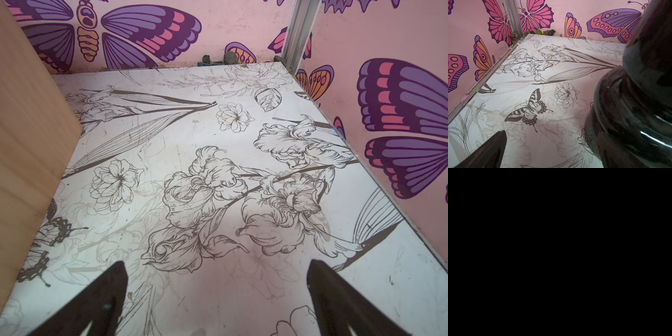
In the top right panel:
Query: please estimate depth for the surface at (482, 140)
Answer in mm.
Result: Maybe 155 millimetres.
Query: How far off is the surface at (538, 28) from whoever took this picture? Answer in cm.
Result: 41.8 centimetres or so.
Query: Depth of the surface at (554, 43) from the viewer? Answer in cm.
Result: 35.7 centimetres, roughly.
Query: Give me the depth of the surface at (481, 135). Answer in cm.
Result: Looks like 16.0 centimetres.
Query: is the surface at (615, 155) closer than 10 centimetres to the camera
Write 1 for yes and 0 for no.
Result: 1
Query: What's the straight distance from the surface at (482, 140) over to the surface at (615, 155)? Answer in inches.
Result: They're about 7.6 inches apart.
